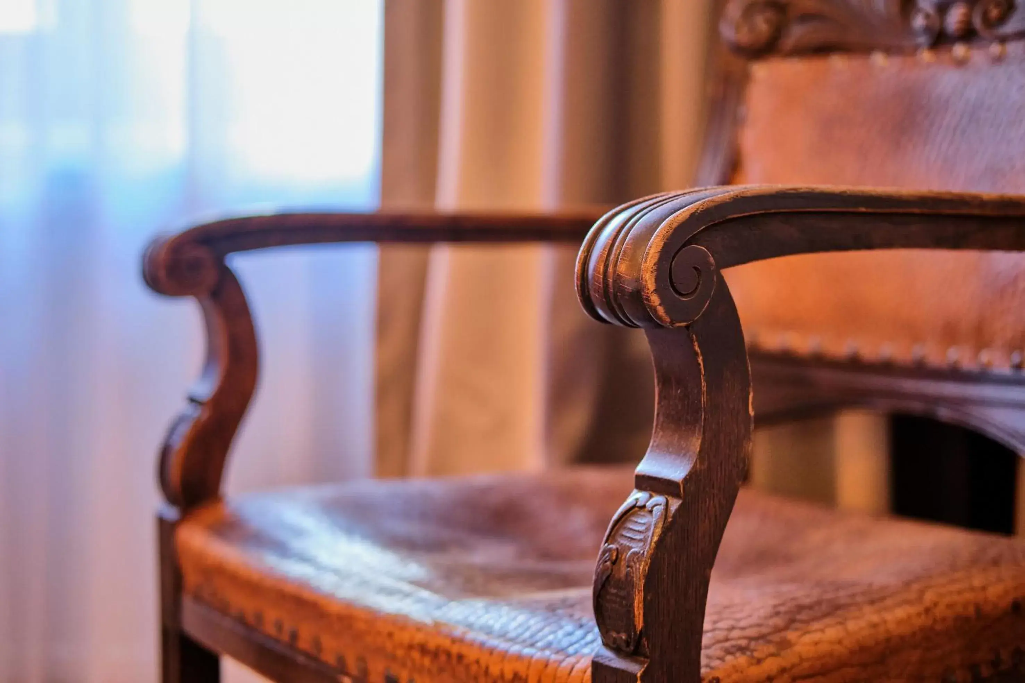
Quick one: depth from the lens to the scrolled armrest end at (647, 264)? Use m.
0.91 metres.

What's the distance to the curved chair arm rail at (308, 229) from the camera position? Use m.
1.37 metres.

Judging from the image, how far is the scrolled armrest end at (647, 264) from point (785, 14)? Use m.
0.65 metres.

